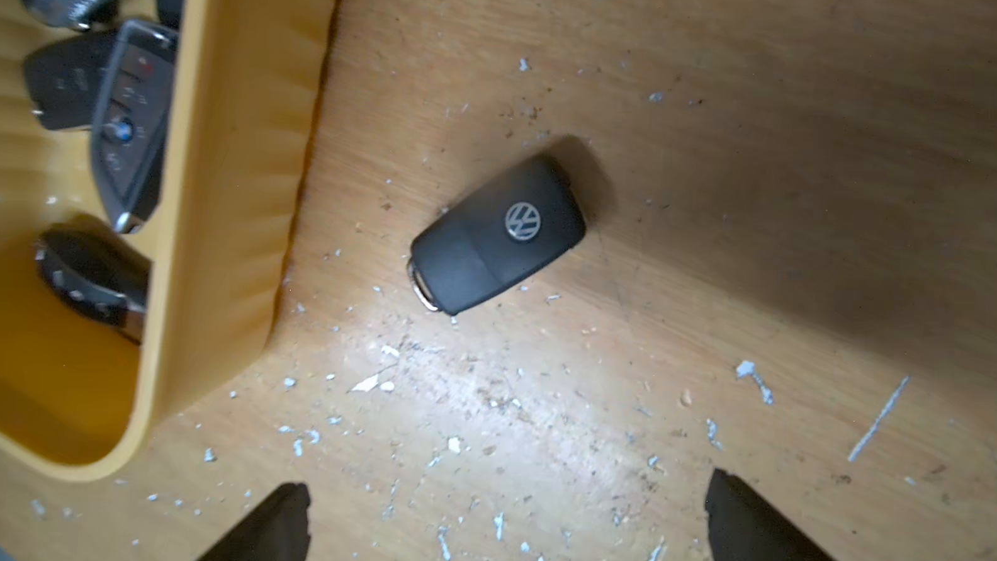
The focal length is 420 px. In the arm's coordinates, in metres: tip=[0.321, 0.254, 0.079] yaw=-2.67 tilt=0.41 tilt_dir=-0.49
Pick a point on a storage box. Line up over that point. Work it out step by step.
Storage box: pixel (44, 381)
Going straight down, the gripper lands at: (545, 376)
Error right in the picture ≈ -0.204 m
Error up in the picture ≈ -0.009 m
Picture right, in the arm's axes = (cos(yaw), sin(yaw)) = (cos(-2.67), sin(-2.67)) = (-0.891, -0.454)
Picture up, in the arm's axes = (-sin(yaw), cos(yaw)) = (0.454, -0.891)
Move = error right · picture right + error up · picture up = -0.204 · (-0.891, -0.454) + (-0.009) · (0.454, -0.891) = (0.178, 0.101) m
New position = tip + move = (0.321, 0.254) + (0.178, 0.101) = (0.499, 0.355) m
Length of the move = √(0.178² + 0.101²) = 0.205 m
Lined up already (within 0.02 m)? 0.205 ≥ 0.02, so no
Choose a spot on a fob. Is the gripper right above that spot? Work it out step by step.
Fob: pixel (505, 232)
Going straight down, the gripper lands at: (545, 376)
Error right in the picture ≈ -0.012 m
Error up in the picture ≈ 0.053 m
Picture right, in the arm's axes = (cos(yaw), sin(yaw)) = (cos(-2.67), sin(-2.67)) = (-0.891, -0.454)
Picture up, in the arm's axes = (-sin(yaw), cos(yaw)) = (0.454, -0.891)
Move = error right · picture right + error up · picture up = -0.012 · (-0.891, -0.454) + 0.053 · (0.454, -0.891) = (0.035, -0.042) m
New position = tip + move = (0.321, 0.254) + (0.035, -0.042) = (0.356, 0.212) m
Length of the move = √(0.035² + (-0.042)²) = 0.055 m
Lined up (within 0.02 m)? 0.055 ≥ 0.02, so no
